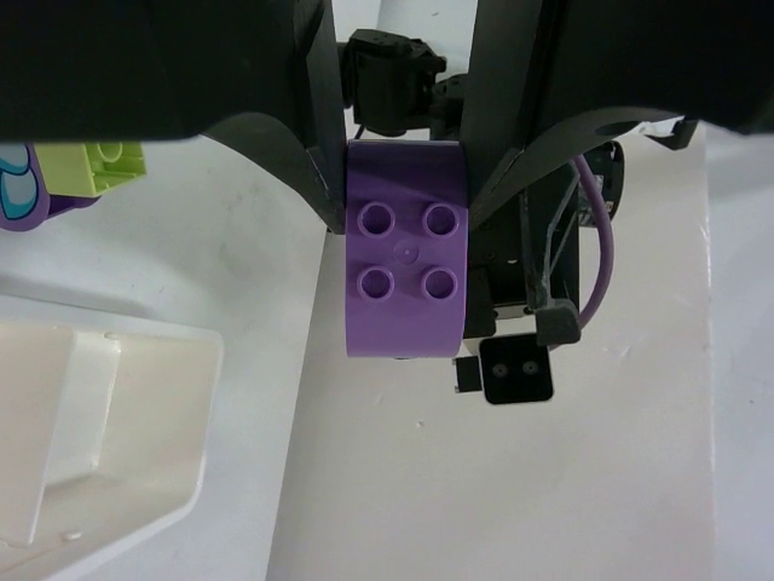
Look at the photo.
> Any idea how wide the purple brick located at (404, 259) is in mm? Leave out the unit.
32
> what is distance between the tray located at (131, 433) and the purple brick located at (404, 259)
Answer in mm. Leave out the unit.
215
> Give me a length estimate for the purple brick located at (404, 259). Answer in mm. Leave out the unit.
58
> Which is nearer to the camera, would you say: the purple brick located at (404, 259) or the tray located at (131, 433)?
purple brick
